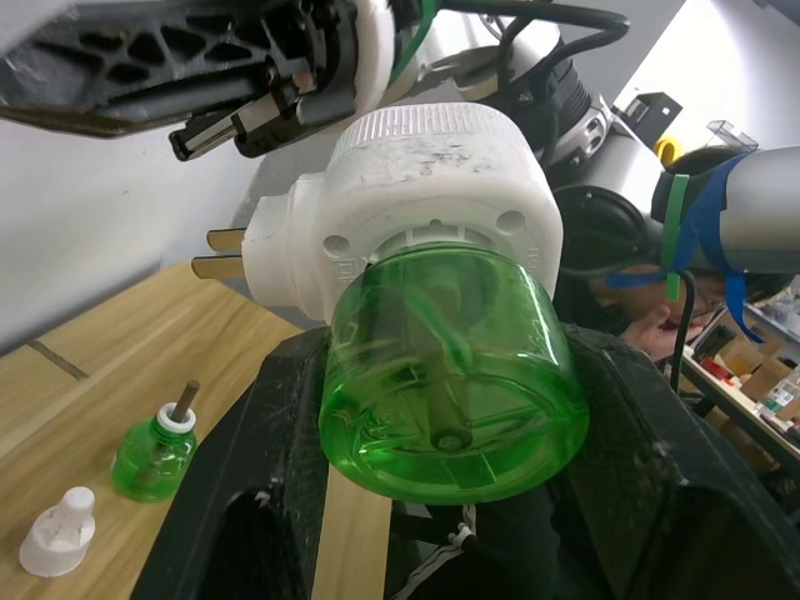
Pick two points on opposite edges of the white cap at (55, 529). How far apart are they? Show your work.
Actual size ≈ 2.5 cm
Opposite edges: (37, 519), (87, 546)
Apparent size = √((87 - 37)² + (546 - 519)²) = 57 px
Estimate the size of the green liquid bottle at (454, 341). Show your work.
Actual size ≈ 4.5 cm
Opposite edges: (454, 244), (454, 503)
Apparent size = 503 - 244 = 259 px
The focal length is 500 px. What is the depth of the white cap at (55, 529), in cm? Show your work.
Depth = focal length × actual size / apparent size = 500 × 2.5 / 57 = 21.9 cm
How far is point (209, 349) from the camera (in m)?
0.430
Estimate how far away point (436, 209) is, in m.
0.093
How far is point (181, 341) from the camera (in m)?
0.418
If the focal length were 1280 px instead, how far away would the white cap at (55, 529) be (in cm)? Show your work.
Depth = focal length × actual size / apparent size = 1280 × 2.5 / 57 = 56.1 cm
